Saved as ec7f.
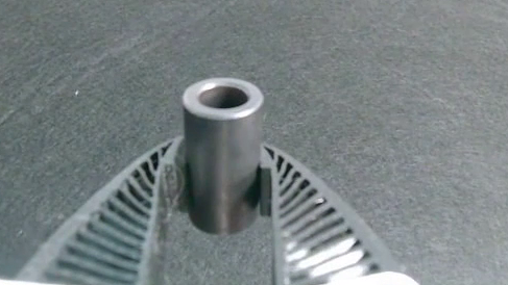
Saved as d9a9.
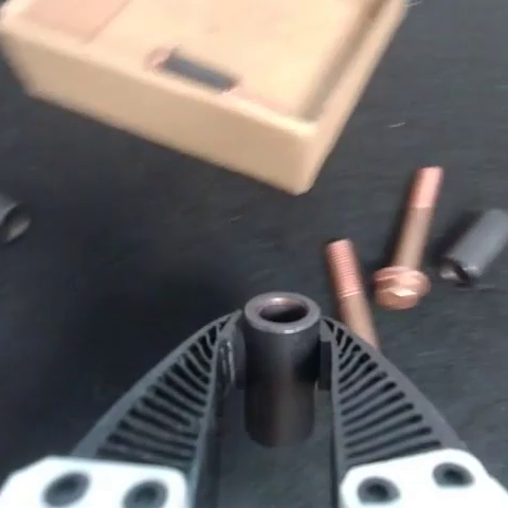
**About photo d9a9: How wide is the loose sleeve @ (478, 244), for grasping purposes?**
~1.9cm

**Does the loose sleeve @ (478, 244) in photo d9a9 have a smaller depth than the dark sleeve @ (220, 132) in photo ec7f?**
no

